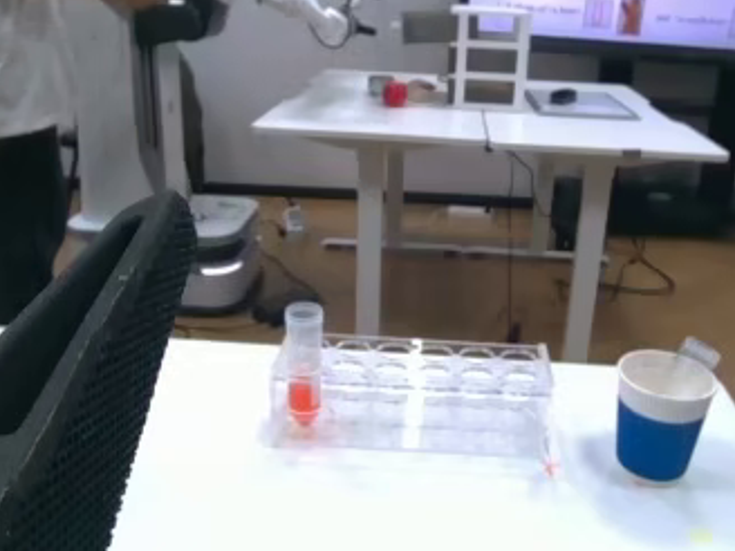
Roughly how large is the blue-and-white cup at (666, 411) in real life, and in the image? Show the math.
Physical size ≈ 10.5 cm
Edges: (664, 483), (669, 353)
Apparent size = √((669 - 664)² + (483 - 353)²) = 130 px
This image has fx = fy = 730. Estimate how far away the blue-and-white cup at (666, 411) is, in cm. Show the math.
Depth = focal length × physical size / apparent size = 730 × 10.5 / 130 = 59.0 cm
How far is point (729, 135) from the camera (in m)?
3.26
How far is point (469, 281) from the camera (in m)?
2.79
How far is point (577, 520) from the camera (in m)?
0.56
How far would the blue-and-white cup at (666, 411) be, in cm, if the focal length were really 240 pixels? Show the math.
Depth = focal length × physical size / apparent size = 240 × 10.5 / 130 = 19.4 cm
